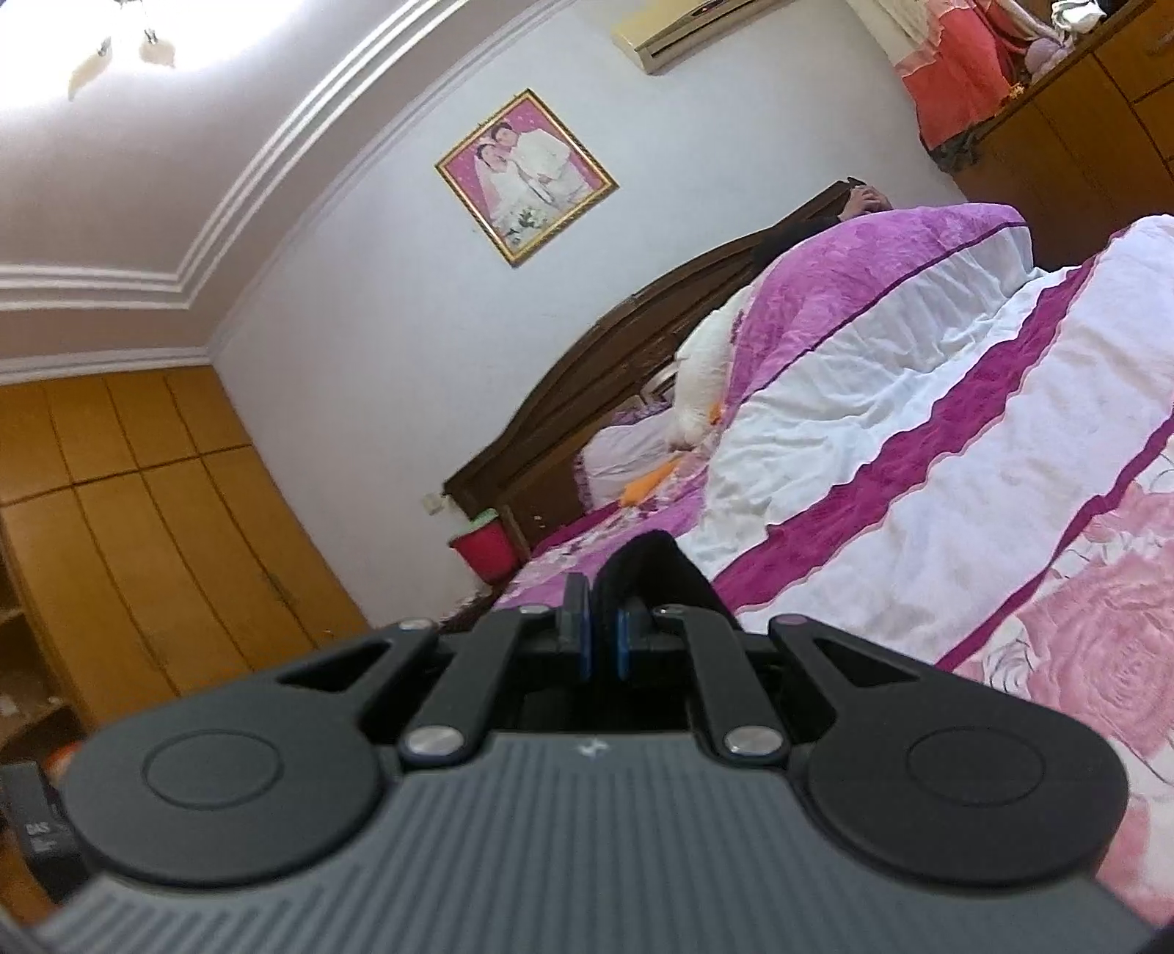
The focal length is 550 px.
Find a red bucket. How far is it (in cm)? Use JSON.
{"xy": [486, 548], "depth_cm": 217.7}
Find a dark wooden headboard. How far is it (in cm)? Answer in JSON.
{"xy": [523, 475], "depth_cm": 225.7}
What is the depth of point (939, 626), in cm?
26.7
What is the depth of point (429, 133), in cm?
217.4
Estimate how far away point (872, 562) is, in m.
0.384
